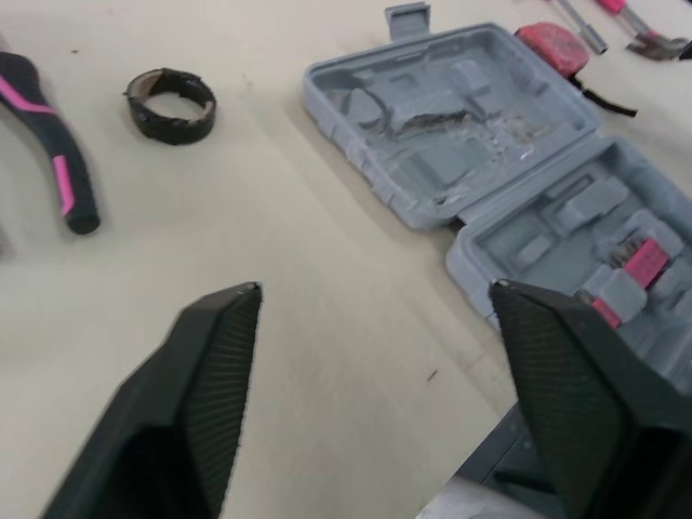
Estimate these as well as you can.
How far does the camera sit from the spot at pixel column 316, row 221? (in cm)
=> 21.3 cm
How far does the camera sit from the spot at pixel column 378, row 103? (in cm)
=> 26.1 cm
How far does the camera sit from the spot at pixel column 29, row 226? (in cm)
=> 17.2 cm
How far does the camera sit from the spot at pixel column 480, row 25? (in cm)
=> 32.6 cm
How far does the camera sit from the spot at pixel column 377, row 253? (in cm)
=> 21.3 cm
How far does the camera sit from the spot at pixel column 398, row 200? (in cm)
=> 21.7 cm
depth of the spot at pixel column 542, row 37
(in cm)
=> 35.8 cm
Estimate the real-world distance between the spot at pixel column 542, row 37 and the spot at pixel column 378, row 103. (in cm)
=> 20.0 cm
